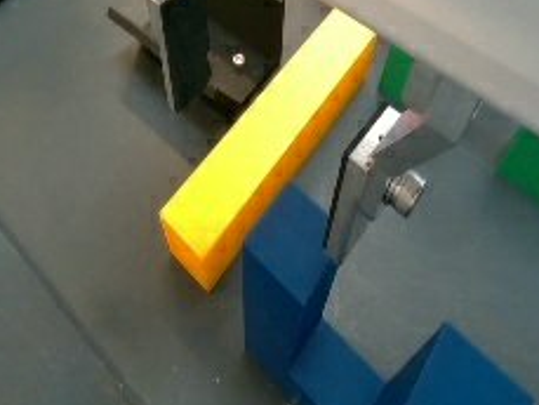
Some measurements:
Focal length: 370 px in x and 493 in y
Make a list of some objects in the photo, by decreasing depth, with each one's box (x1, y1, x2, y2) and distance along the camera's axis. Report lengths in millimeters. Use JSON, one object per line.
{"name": "green block", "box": [379, 45, 414, 108], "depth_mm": 289}
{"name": "yellow rectangular block", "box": [160, 9, 377, 292], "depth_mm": 220}

